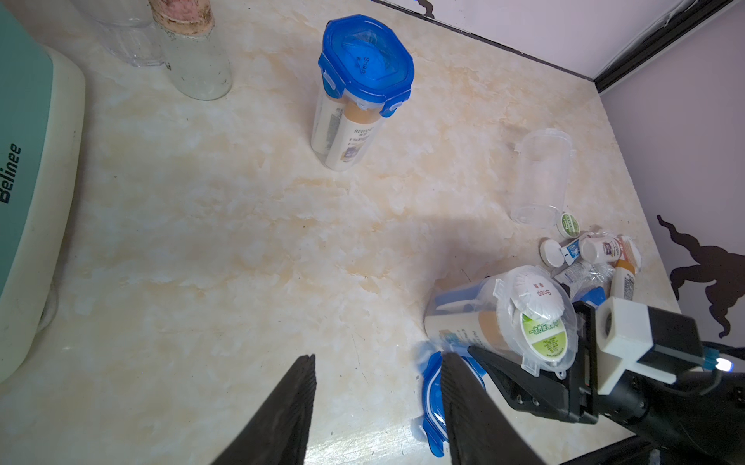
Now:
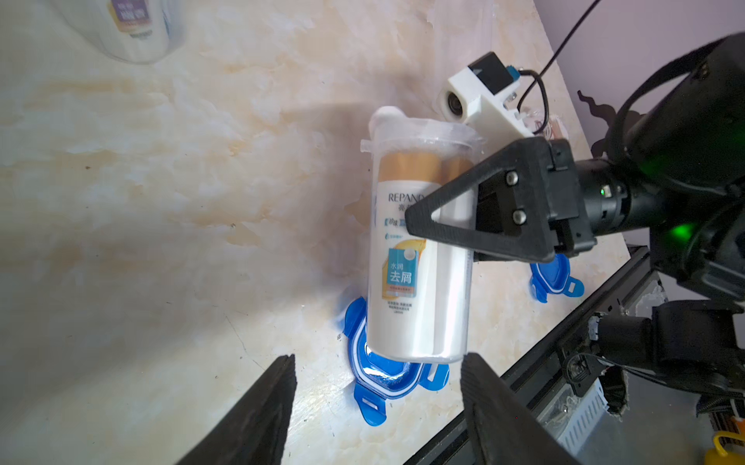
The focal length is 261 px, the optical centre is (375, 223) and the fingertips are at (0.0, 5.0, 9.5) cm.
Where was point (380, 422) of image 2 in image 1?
[440, 456]
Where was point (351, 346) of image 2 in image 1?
[425, 388]
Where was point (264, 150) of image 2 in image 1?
[391, 231]
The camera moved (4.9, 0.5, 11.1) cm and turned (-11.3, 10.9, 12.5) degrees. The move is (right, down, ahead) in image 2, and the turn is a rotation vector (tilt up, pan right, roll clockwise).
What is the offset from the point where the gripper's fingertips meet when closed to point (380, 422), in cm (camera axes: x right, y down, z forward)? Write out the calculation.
Same point in image 1: (440, 456)
Lens distortion: small
Without the rotation = (440, 456) rotated by (11.3, -10.9, -12.5) degrees = (420, 359)
Shift in y = 359 - 422 = -63 px
Pixels from centre = 359 - 223 = 136 px
Depth = (focal length * move down - pixels from centre * move ahead) / shift = (261 * 0.5 - 136 * 11.1) / (-63) = (130.5 - 1509.6) / (-63) = -1379.1 / (-63) = 21.9 cm
Right of the camera: about 0.4 cm
Down from the camera: about 15.8 cm
From the fingertips = (right, down, depth) - fingertips = (0.4, 15.8, 21.9) - (0.0, 5.0, 9.5) = (0.4, 10.8, 12.4) cm
Would the fingertips close on that exact spot? no
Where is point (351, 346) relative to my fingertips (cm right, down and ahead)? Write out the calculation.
Same point in image 1: (425, 388)
Lens distortion: small
Without the rotation = (425, 388) rotated by (11.3, -10.9, -12.5) degrees = (398, 313)
Shift in x = 398 - 351 = 47 px
Pixels from centre = 398 - 375 = 23 px
Depth = (focal length * move right - pixels from centre * move ahead) / shift = (261 * 4.9 - 23 * 11.1) / 47 = (1278.9 - 255.3) / 47 = 1023.6 / 47 = 21.8 cm
Right of the camera: about -2.0 cm
Down from the camera: about 9.6 cm
From the fingertips = (right, down, depth) - fingertips = (-2.0, 9.6, 21.8) - (0.0, 5.0, 9.5) = (-2.0, 4.6, 12.3) cm
Would the fingertips close on that exact spot? no
